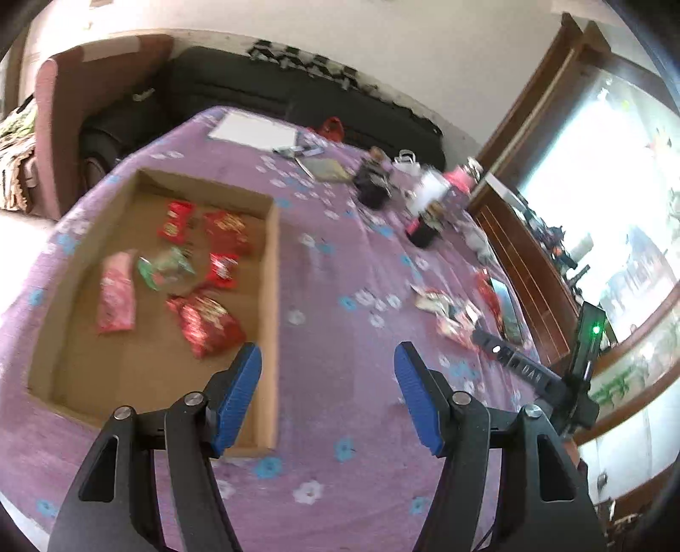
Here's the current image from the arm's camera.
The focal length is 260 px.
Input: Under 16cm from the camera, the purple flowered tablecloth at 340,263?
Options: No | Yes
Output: No
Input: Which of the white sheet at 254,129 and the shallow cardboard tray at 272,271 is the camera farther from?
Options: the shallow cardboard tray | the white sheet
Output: the white sheet
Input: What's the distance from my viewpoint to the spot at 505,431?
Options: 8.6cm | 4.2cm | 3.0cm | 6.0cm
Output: 6.0cm
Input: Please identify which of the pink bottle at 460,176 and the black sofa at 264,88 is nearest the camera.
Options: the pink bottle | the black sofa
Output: the pink bottle
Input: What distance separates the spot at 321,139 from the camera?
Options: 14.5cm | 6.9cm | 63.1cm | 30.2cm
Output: 63.1cm
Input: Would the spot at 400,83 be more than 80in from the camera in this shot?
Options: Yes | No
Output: No
